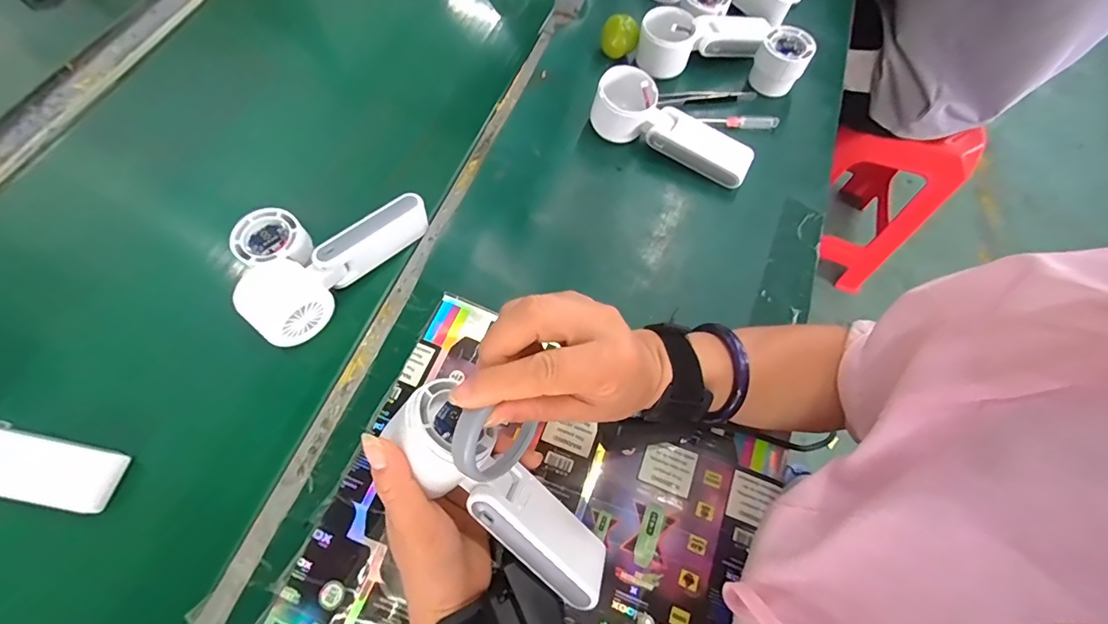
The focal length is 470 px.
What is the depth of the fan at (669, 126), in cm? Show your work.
Edges: (595, 93), (754, 157)
Physical size ≈ 17.1 cm
Apparent size = sqrt((754 - 595)^2 + (157 - 93)^2) = 171 px
Distance from the camera = focal length * physical size / apparent size = 470 * 17.1 / 171 = 47.0 cm
